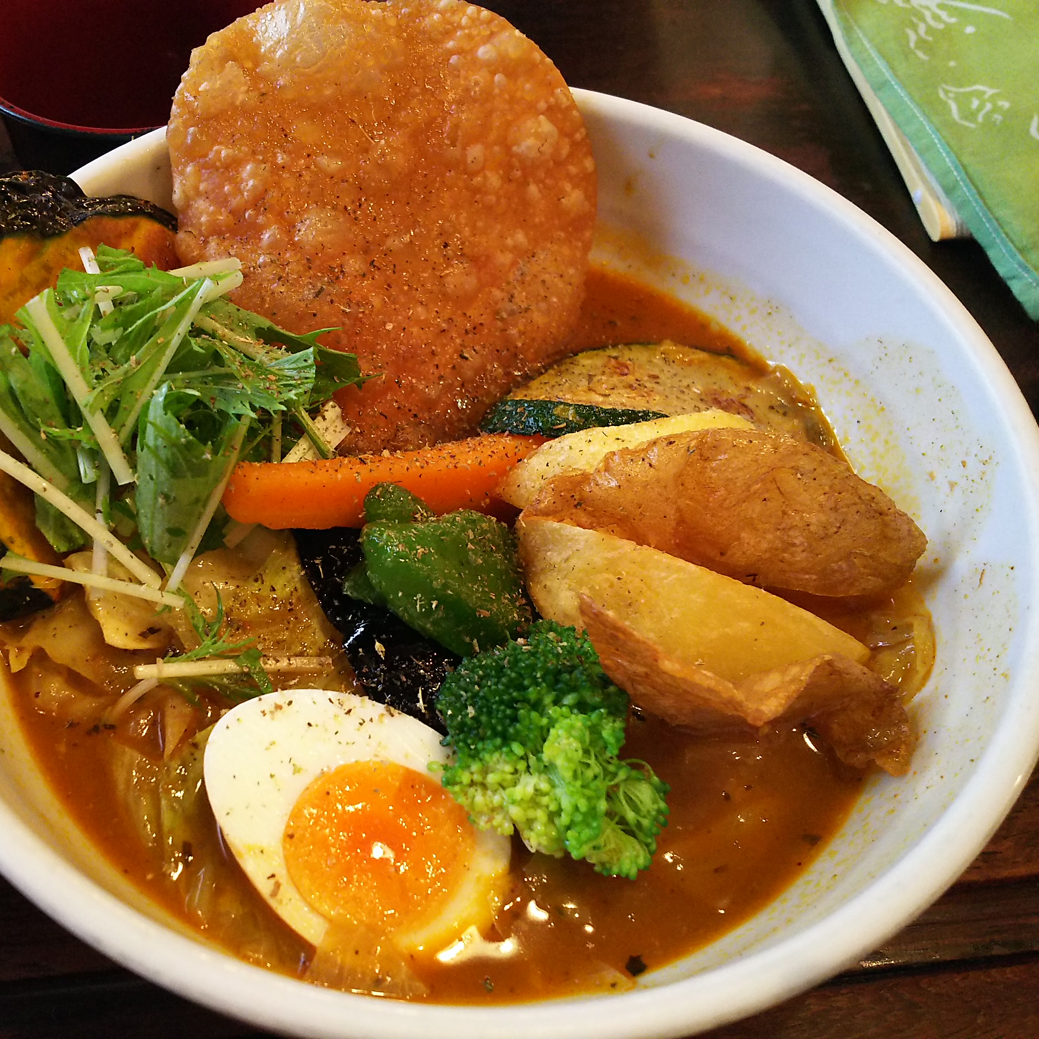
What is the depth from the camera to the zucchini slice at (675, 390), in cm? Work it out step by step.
Opposite edges: (511, 392), (841, 452)
Physical size parallel to the image plane ≈ 7.5 cm
Size in pixels = √((841 - 511)² + (452 - 392)²) = 335 px
Focal length ≈ 1040 px
Distance = focal length · physical size / size in pixels = 1040 · 7.5 / 335 = 23.3 cm
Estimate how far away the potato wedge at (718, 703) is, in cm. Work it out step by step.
Opposite edges: (594, 649), (908, 724)
Physical size parallel to the image plane ≈ 6.0 cm
Size in pixels = √((908 - 594)² + (724 - 649)²) = 323 px
Distance = focal length · physical size / size in pixels = 1040 · 6.0 / 323 = 19.3 cm
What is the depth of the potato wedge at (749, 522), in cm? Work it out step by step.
Opposite edges: (556, 477), (906, 582)
Physical size parallel to the image plane ≈ 7.3 cm
Size in pixels = √((906 - 556)² + (582 - 477)²) = 365 px
Distance = focal length · physical size / size in pixels = 1040 · 7.3 / 365 = 20.8 cm
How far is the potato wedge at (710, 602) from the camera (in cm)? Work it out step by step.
Opposite edges: (519, 546), (864, 664)
Physical size parallel to the image plane ≈ 7.1 cm
Size in pixels = √((864 - 519)² + (664 - 546)²) = 365 px
Distance = focal length · physical size / size in pixels = 1040 · 7.1 / 365 = 20.2 cm
